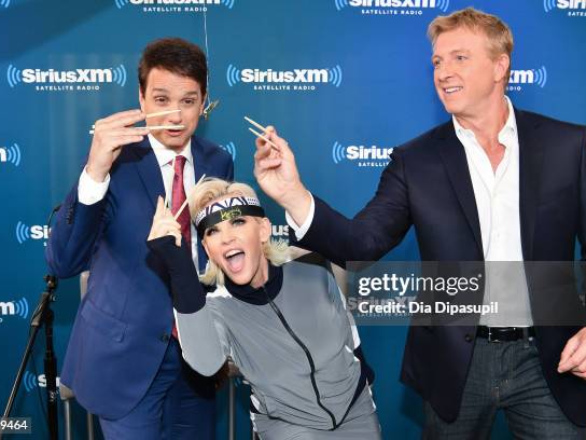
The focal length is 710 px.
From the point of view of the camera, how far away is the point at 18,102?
3494 mm

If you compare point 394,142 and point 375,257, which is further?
point 394,142

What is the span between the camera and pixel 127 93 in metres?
3.55

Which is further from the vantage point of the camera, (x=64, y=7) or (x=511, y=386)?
(x=64, y=7)

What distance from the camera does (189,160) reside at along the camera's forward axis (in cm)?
243

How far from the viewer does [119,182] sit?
224 centimetres

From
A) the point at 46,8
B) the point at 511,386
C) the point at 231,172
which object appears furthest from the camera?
the point at 46,8

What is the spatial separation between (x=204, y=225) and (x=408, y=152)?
0.68 m

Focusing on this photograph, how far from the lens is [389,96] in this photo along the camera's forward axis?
3.62 m

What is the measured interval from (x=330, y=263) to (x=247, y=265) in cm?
35

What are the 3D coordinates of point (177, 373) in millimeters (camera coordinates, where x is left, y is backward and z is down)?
(381, -2348, 505)

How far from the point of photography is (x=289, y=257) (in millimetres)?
2418

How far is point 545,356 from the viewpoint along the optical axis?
2.01 m

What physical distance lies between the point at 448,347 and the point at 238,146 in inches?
72.4

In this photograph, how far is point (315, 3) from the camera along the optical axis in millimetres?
3548

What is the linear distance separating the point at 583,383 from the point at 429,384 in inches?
17.0

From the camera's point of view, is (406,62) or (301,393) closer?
(301,393)

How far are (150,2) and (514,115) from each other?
2056mm

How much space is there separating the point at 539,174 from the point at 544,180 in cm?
2

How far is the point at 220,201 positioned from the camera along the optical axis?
227cm

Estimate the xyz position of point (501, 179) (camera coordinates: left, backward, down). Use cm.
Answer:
(-60, -207, -12)

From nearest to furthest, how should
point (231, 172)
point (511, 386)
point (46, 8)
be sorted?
point (511, 386)
point (231, 172)
point (46, 8)

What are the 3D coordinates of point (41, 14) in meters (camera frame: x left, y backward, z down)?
(1.23, -3.48, -1.00)
